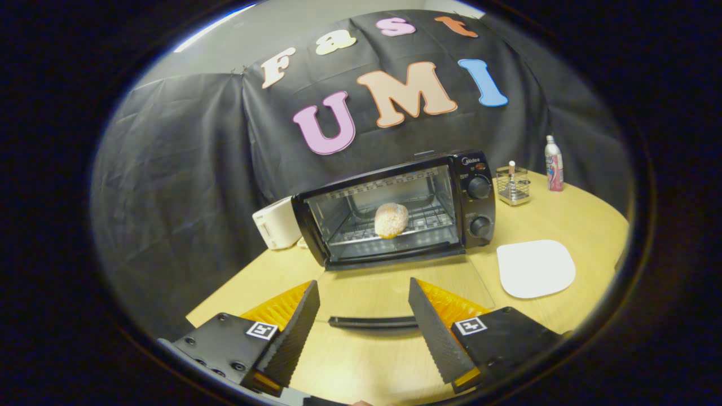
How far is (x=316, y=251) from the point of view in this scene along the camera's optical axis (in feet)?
1.102

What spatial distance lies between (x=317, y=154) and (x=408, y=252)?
0.699 metres

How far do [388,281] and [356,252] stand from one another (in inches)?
3.98

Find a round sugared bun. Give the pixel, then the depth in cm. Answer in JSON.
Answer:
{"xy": [391, 219], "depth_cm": 29.4}

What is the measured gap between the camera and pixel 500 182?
17.76 inches

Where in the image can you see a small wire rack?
(513, 185)

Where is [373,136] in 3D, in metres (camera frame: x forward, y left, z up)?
(0.715, -0.034, 0.353)

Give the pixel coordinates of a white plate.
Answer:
[535,269]

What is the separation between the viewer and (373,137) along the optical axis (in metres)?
0.717

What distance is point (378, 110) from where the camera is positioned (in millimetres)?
657

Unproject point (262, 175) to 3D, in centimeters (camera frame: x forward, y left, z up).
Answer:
(91.0, 57.9, 22.4)

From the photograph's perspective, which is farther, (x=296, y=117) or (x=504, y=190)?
(x=296, y=117)

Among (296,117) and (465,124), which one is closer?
(465,124)

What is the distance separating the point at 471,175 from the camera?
238 millimetres

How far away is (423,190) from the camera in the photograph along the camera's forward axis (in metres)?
0.486

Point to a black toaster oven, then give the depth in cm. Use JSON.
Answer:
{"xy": [476, 197], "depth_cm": 23.9}

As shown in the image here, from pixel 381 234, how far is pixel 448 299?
0.199m

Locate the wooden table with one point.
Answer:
[564,220]

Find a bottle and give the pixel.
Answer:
(554, 164)

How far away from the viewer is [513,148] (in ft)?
1.851

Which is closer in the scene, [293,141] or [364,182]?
[364,182]

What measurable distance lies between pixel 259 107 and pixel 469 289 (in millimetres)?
1267

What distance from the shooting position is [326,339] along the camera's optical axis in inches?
7.49
